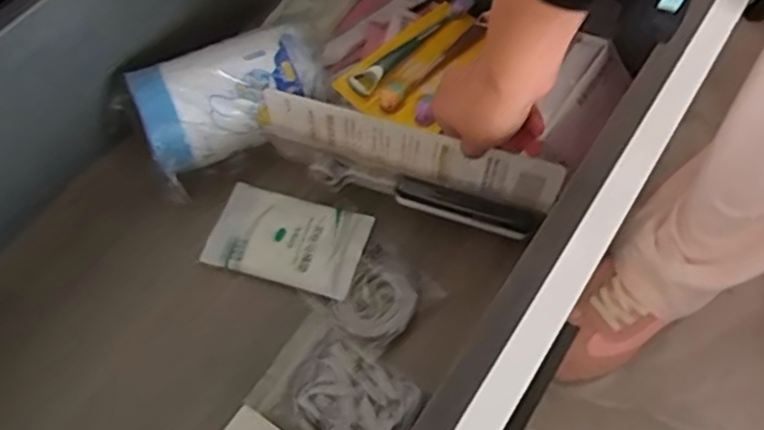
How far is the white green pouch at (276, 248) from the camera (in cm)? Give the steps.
Opposite edges: (217, 220), (360, 260)
Physical size ≈ 12.0 cm
Size in the image = √((360 - 217)² + (260 - 220)²) = 148 px
Focal length ≈ 660 px
Depth = focal length · physical size / size in the image = 660 · 12.0 / 148 = 53.5 cm
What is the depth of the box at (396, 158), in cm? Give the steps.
Opposite edges: (267, 114), (559, 192)
Physical size ≈ 23.5 cm
Size in the image = √((559 - 267)² + (192 - 114)²) = 302 px
Depth = focal length · physical size / size in the image = 660 · 23.5 / 302 = 51.4 cm
